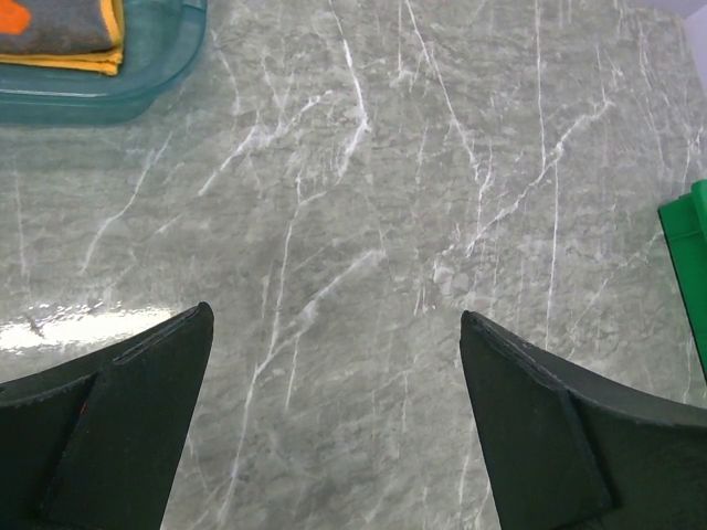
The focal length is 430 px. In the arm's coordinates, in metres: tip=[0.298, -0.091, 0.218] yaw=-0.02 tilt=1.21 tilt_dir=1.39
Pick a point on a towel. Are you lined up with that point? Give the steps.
Towel: at (52, 33)
Where the gripper would land if lowered vertically: (242, 361)
Error right in the image ≈ -0.161 m
Error up in the image ≈ 0.226 m
Image right, in the arm's axes = (cos(yaw), sin(yaw)) = (cos(-0.02), sin(-0.02)) = (1.000, -0.020)
Image up, in the arm's axes = (-sin(yaw), cos(yaw)) = (0.020, 1.000)
Move = error right × image right + error up × image up = -0.161 × (1.000, -0.020) + 0.226 × (0.020, 1.000) = (-0.156, 0.229) m
Target = tip + move = (0.298, -0.091) + (-0.156, 0.229) = (0.142, 0.138) m
Length of the move = √((-0.156)² + 0.229²) = 0.277 m
Lined up (within 0.02 m)? 0.277 ≥ 0.02, so no
